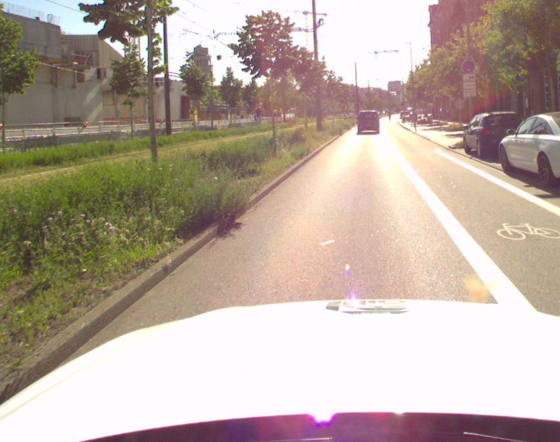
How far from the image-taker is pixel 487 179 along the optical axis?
1053 centimetres

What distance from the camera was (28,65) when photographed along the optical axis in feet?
61.5

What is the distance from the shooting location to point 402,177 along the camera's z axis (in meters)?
11.5

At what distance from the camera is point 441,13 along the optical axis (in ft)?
212

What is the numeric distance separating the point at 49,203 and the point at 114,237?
1.63 m

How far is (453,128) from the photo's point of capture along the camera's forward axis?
3295 cm

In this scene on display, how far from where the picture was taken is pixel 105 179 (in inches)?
294

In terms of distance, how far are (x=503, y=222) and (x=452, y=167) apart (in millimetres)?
7019

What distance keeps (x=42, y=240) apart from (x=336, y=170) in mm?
8514

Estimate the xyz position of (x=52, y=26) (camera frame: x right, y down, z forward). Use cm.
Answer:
(-2121, -1812, 4807)

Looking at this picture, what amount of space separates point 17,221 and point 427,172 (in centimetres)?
923

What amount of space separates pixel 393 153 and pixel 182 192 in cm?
1264

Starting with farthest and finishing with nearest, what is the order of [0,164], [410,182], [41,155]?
[41,155]
[0,164]
[410,182]

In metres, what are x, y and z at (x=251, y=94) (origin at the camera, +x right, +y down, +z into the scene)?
(-3.14, -14.34, 57.15)

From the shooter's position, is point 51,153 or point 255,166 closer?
point 255,166

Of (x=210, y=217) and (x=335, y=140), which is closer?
(x=210, y=217)

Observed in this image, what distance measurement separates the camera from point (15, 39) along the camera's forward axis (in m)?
18.9

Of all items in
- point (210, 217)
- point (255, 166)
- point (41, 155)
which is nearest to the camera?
point (210, 217)

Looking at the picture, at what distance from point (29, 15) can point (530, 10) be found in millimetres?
45210

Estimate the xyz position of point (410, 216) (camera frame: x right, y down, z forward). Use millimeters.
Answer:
(1951, -53, 7292)

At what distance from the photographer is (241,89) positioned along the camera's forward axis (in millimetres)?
47271

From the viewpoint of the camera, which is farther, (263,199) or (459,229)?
(263,199)

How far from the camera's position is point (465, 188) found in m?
9.55
